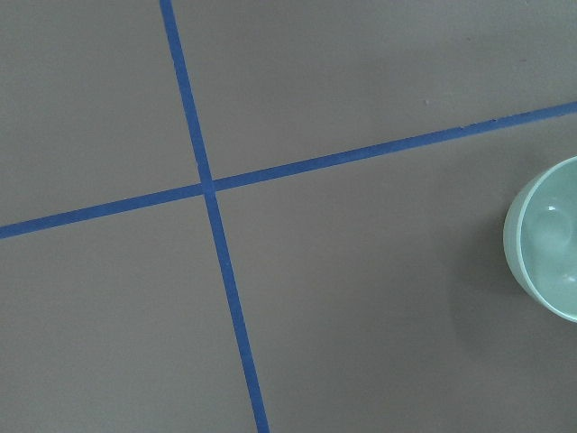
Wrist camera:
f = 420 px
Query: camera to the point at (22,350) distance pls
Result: In camera coordinates, the point at (22,350) has a depth of 344 mm.
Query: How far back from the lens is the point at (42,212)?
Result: Judging by eye, the point at (42,212) is 344 mm from the camera.
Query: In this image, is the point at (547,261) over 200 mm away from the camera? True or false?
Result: true
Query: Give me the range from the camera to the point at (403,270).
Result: The point at (403,270) is at a depth of 373 mm.
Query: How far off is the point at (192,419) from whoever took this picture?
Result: The depth of the point at (192,419) is 357 mm.
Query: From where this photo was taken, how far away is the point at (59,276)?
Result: In camera coordinates, the point at (59,276) has a depth of 346 mm.
